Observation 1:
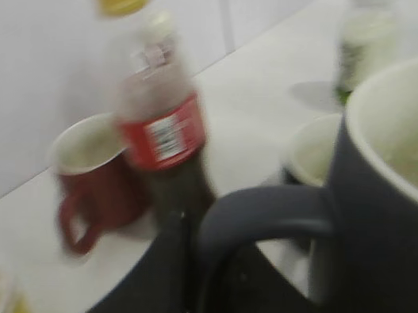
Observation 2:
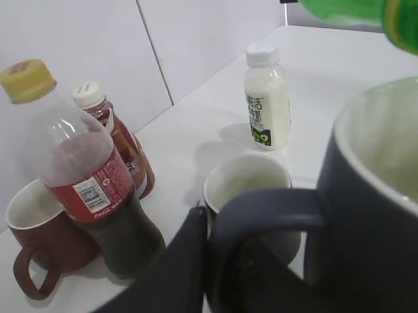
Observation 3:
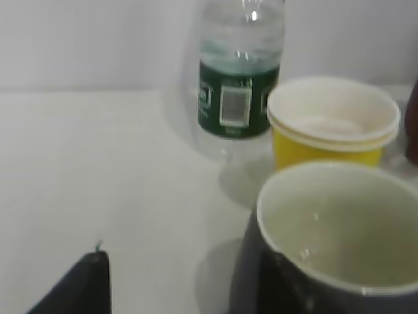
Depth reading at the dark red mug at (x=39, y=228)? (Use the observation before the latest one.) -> Approximately 0.310 m.
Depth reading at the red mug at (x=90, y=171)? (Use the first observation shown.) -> That's 0.325 m.
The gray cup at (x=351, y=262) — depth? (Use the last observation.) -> It's 0.222 m away.
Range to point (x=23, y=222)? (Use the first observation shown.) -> About 0.409 m.
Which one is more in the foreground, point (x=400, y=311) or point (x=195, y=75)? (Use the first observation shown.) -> Going with point (x=400, y=311).
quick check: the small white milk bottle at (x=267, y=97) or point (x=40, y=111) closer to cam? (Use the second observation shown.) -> It looks like point (x=40, y=111) is nearer.
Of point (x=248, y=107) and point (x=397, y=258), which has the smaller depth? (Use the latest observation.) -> Point (x=397, y=258) is closer.
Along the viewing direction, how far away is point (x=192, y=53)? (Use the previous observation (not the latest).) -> Depth: 0.595 m.
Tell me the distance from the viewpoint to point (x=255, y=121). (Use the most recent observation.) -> The camera is 0.350 m from point (x=255, y=121).
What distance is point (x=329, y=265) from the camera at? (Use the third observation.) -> Somewhere near 0.226 m.
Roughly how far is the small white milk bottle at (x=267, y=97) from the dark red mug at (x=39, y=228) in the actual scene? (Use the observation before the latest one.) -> Around 0.286 m, point to point.
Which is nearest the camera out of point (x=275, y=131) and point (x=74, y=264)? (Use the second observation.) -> Point (x=74, y=264), it seems.
